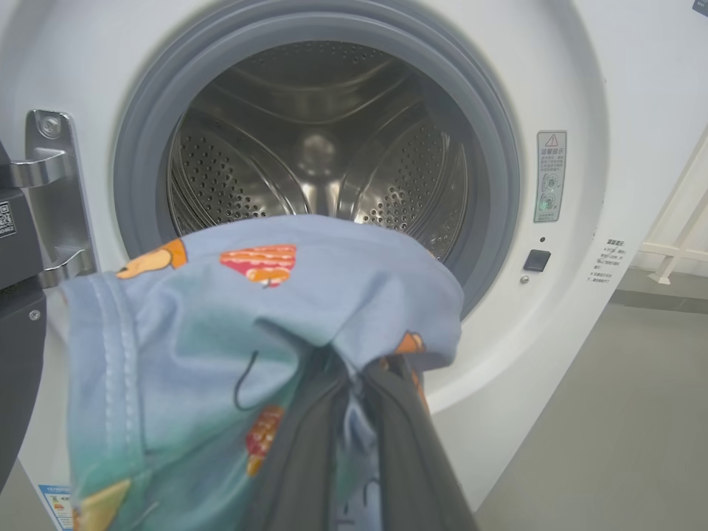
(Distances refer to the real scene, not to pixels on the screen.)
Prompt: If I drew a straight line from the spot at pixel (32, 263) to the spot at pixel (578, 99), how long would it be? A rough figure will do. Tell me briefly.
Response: ~40cm

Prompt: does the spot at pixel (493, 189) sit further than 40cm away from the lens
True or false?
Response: false

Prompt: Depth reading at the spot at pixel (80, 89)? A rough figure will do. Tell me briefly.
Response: Looks like 22cm.

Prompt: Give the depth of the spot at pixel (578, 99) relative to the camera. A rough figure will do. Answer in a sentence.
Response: The depth is 27cm.

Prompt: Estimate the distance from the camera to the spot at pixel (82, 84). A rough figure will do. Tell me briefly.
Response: 22cm, roughly.

